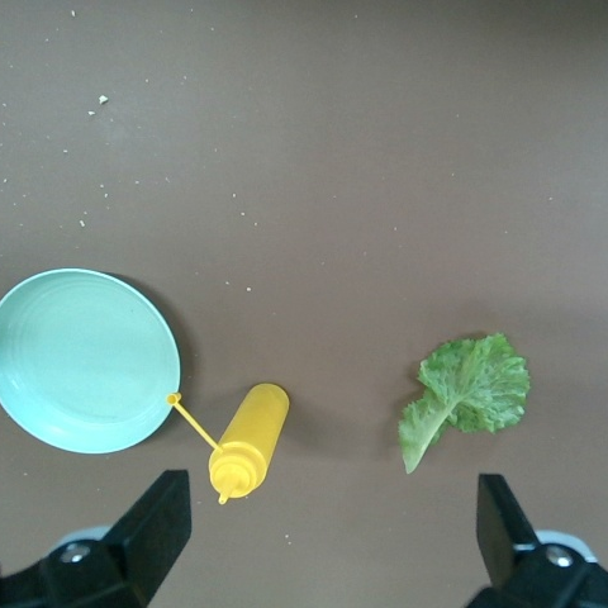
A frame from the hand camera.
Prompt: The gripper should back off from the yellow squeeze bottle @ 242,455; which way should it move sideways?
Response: right

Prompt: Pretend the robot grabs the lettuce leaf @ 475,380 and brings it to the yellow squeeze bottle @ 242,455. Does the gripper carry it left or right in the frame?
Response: left

